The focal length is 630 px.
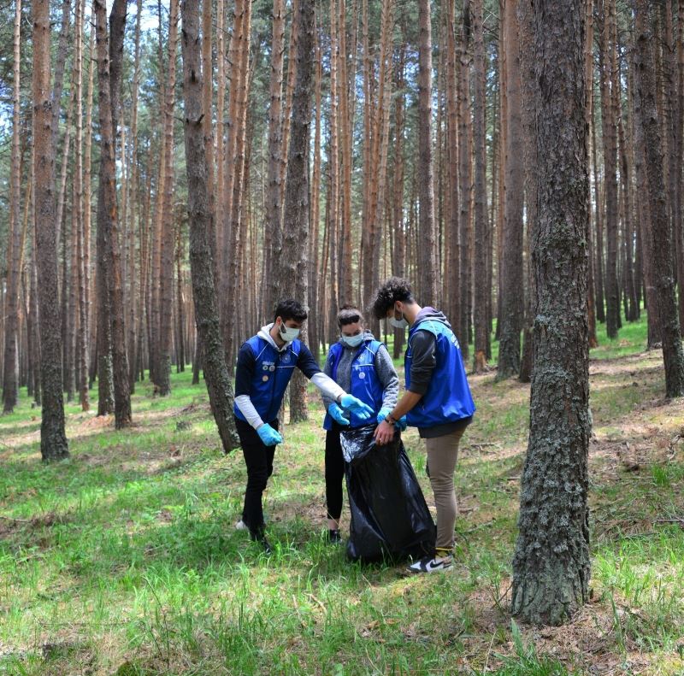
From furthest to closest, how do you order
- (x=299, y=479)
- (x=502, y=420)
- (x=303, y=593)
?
1. (x=502, y=420)
2. (x=299, y=479)
3. (x=303, y=593)

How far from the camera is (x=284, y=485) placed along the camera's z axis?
7.01 meters

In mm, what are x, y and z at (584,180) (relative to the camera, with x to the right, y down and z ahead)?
(1235, -802, 3211)

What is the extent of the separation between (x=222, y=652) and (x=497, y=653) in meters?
1.42

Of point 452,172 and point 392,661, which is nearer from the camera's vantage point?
point 392,661

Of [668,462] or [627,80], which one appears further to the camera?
[627,80]

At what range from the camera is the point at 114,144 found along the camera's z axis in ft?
42.0

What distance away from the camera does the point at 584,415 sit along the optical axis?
323 centimetres

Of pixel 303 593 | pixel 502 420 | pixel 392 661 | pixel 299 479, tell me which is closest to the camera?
pixel 392 661

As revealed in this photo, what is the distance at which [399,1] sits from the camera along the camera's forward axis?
18.7 m

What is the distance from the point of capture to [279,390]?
5.16 metres

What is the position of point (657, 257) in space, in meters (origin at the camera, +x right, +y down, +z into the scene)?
(3.83, -0.98, 7.67)

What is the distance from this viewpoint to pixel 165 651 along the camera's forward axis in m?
3.38

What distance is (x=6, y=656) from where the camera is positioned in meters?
3.42

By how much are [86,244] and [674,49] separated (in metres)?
16.2

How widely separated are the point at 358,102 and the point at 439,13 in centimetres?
594

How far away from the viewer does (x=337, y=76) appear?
58.7 ft

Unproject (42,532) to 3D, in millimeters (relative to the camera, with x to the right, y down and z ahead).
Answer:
(-2843, 1849, 5977)

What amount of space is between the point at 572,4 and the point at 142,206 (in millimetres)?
32727

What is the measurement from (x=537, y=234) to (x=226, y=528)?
376 centimetres

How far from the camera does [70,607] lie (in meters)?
4.11

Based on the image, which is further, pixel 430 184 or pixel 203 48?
pixel 203 48

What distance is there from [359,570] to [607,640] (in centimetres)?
182
